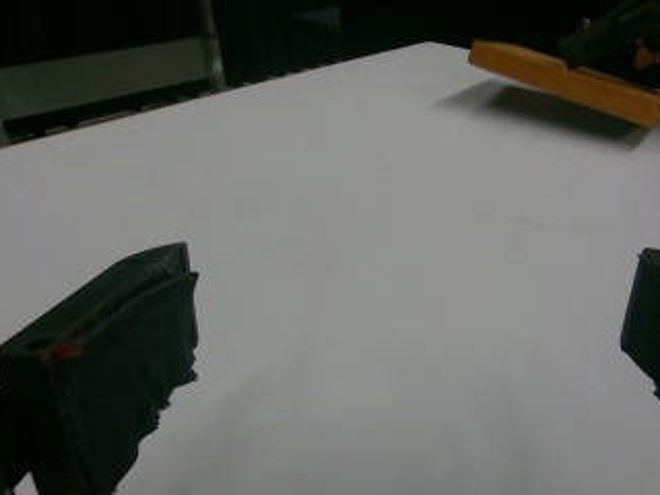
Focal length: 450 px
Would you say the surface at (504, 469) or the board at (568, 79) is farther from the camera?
The board at (568, 79), by depth.
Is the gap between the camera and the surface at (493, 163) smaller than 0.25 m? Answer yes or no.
no
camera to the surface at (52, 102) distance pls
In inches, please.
About 62.2 in from the camera.
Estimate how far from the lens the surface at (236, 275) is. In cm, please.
About 24.2 cm from the camera.
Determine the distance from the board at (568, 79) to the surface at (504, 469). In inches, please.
It's about 13.3 in.
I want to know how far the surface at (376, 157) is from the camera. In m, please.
0.352 m or so.
